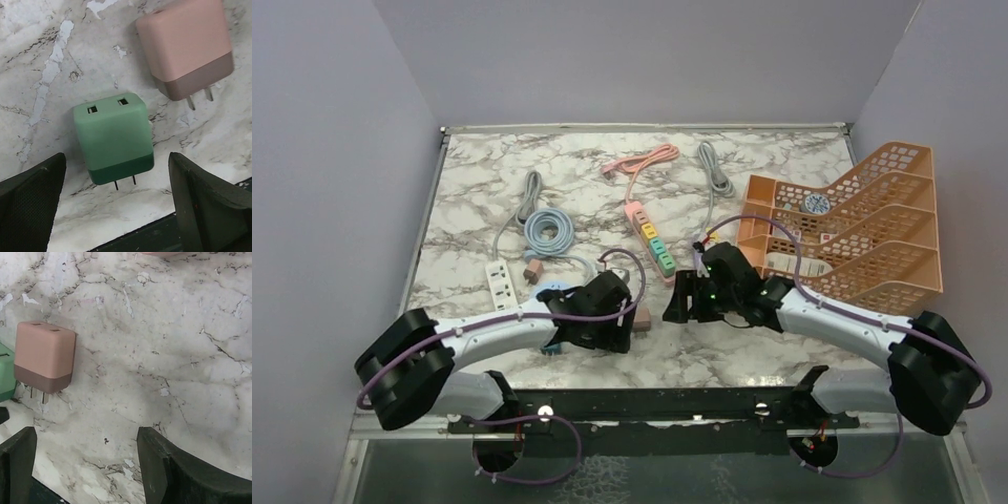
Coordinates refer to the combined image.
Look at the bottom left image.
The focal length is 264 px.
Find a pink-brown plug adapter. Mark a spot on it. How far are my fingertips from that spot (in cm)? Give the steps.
Where the fingertips would meet: pixel (87, 432), depth ≈ 14.9 cm
Pink-brown plug adapter: pixel (45, 356), depth ≈ 18.6 cm
Ahead = object depth - fingertip depth = 18.6 - 14.9 = 3.7 cm
Right of the fingertips ≈ -3.2 cm
Down from the fingertips ≈ -4.9 cm
Straight-line distance = sqrt(ahead^2 + right^2 + down^2) = sqrt(3.7^2 + (-3.2)^2 + (-4.9)^2) = 6.9 cm
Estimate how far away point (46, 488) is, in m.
0.276
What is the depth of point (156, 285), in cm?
15.9
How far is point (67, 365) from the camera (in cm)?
19.8
